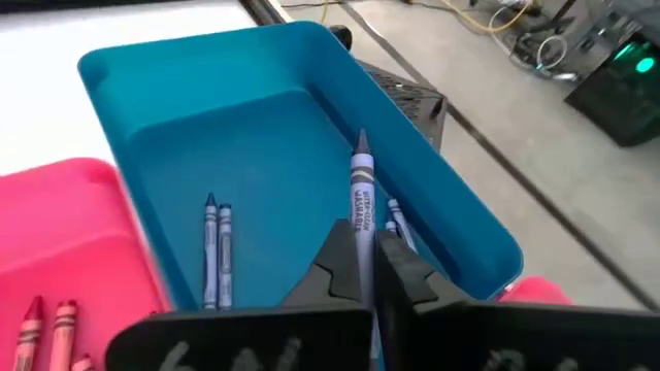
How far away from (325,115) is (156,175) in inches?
6.21

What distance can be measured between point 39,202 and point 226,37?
6.66 inches

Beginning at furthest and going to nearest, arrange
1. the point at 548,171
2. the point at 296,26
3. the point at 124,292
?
the point at 548,171 → the point at 296,26 → the point at 124,292

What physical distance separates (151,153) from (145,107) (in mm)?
37

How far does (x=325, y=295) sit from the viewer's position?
0.206ft

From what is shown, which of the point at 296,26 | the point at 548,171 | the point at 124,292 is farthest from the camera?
the point at 548,171

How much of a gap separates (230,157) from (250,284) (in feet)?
0.35

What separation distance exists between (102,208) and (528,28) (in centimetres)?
292.8

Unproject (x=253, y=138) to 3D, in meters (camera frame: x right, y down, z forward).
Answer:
(-0.067, -0.042, 0.289)

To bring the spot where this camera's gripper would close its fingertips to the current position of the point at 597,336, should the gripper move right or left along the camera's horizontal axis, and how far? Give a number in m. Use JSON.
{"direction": "right", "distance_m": 0.019}

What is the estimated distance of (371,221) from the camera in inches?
4.13

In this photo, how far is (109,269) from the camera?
227mm

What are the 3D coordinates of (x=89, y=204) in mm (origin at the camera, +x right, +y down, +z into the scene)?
(-158, 12, 217)

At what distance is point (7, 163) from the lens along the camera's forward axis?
25.3cm

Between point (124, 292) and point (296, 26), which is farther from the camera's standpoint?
point (296, 26)

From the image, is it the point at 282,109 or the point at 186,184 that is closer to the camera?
the point at 186,184

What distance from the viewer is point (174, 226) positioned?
22.9 cm

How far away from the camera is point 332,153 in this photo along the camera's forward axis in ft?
0.99

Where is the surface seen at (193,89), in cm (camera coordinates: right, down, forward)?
(-11.4, -8.1, 27.6)

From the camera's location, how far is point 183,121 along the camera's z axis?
0.28m

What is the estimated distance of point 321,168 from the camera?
0.29 m

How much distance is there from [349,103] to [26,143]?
266mm

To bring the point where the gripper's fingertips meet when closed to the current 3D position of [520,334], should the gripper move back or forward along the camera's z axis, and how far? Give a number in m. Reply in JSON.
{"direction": "back", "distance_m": 0.072}

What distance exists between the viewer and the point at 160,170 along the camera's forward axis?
250 millimetres

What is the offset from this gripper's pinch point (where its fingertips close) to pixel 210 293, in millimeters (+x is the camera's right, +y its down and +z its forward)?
(-85, 47, 97)

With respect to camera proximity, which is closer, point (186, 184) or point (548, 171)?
point (186, 184)

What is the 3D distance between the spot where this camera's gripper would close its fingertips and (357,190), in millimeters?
18
